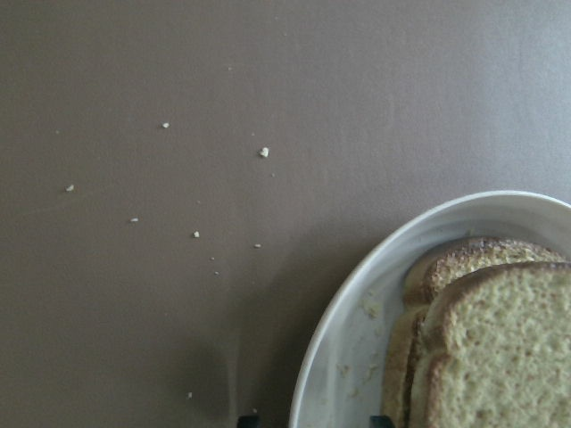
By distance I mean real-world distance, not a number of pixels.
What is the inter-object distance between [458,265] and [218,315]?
10.2cm

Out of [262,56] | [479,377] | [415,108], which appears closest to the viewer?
[479,377]

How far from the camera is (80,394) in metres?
0.153

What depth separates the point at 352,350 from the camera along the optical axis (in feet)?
0.555

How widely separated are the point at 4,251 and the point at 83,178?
1.46 inches

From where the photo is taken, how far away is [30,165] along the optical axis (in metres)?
0.151

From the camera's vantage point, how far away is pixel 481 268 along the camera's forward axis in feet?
0.540

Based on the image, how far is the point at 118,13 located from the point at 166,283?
0.107m

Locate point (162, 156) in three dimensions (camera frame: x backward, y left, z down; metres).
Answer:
(-0.164, 0.049, -0.024)

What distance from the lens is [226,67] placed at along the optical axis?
6.80 inches

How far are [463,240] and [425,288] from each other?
0.104ft

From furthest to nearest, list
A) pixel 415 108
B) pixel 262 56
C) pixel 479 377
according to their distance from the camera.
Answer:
1. pixel 415 108
2. pixel 262 56
3. pixel 479 377

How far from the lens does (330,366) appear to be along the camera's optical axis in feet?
0.539

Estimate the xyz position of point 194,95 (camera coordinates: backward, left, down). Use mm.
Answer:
(-169, 37, -49)

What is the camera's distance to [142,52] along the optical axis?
0.164 metres

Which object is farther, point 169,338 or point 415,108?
point 415,108

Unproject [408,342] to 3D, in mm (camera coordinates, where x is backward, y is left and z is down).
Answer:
(-164, -48, 50)

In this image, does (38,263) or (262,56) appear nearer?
(38,263)

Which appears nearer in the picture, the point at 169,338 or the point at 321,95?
the point at 169,338

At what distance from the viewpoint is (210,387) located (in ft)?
0.543

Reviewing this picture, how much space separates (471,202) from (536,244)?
47mm

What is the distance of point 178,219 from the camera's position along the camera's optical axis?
16.5 centimetres

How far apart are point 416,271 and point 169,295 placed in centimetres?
10.2
